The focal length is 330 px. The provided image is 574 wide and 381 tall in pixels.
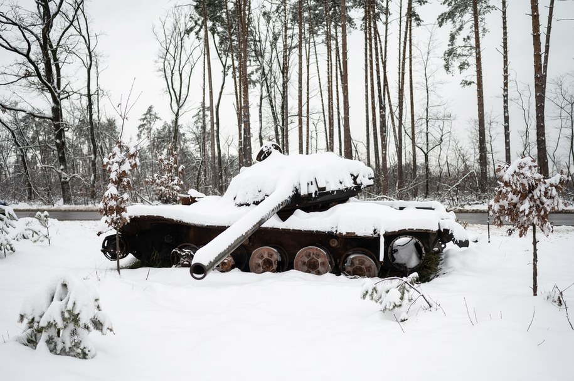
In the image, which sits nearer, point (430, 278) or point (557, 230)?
point (430, 278)

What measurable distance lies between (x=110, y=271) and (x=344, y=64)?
9.62 meters

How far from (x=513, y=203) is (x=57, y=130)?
67.1 feet

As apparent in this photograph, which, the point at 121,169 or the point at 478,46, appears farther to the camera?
the point at 478,46

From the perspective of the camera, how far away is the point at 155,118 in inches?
1329

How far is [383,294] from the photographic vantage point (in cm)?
318

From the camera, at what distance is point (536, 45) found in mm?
10727

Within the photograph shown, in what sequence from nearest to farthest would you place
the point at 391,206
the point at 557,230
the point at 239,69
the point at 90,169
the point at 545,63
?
the point at 391,206 → the point at 557,230 → the point at 545,63 → the point at 239,69 → the point at 90,169

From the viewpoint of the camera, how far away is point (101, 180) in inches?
1012

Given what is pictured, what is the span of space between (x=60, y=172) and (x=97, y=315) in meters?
19.0

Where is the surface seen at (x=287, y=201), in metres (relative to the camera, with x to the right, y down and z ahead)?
(0.01, 0.16, 4.78)

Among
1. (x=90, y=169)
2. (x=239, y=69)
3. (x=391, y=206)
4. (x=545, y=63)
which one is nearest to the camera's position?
(x=391, y=206)

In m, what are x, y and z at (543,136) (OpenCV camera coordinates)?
(9.10, -1.92, 11.57)

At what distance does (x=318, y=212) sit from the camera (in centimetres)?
532

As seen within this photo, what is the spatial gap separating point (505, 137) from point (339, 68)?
958 cm

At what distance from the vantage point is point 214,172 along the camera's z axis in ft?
57.3

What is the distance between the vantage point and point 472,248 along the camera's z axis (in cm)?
571

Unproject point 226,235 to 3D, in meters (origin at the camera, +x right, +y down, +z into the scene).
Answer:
(-0.65, 0.48, 3.51)

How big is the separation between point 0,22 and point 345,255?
19.9m

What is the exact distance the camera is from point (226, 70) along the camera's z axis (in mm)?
23641

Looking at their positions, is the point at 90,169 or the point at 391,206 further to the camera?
the point at 90,169

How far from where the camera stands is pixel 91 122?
809 inches

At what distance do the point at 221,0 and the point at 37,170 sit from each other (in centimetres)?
2426
